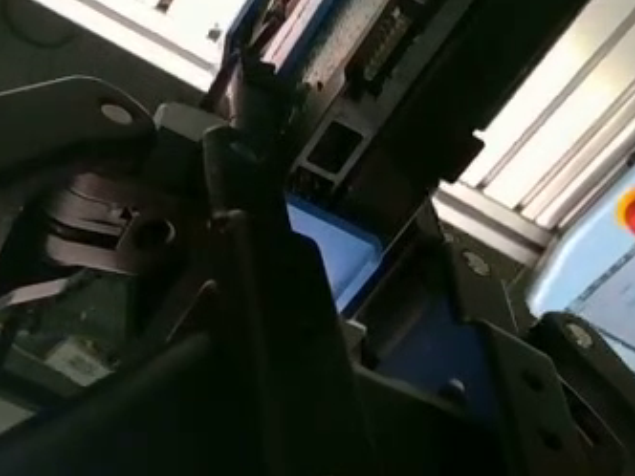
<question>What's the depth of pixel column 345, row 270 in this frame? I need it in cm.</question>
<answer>12.9 cm</answer>
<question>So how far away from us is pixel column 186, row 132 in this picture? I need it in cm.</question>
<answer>11.7 cm</answer>
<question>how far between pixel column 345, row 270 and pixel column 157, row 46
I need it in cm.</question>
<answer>43.0 cm</answer>
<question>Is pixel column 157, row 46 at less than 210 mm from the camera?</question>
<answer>Nope</answer>
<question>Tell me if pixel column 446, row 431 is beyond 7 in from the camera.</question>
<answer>Nope</answer>
